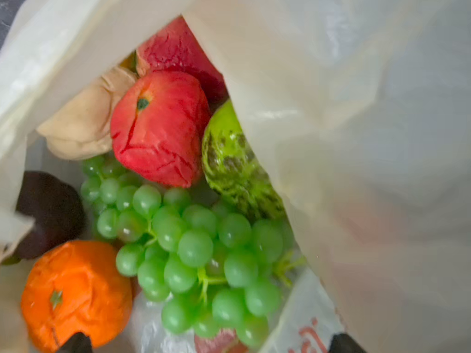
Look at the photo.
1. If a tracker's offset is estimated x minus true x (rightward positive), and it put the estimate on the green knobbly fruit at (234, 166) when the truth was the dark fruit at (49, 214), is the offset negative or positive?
Positive.
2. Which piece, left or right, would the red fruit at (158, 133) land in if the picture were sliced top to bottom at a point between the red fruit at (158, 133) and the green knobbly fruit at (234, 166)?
Left.
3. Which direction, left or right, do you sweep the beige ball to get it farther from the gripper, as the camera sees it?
Left.
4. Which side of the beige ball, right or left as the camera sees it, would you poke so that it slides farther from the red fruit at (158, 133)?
Right.
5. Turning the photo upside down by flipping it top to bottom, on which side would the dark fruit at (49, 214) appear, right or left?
Left.
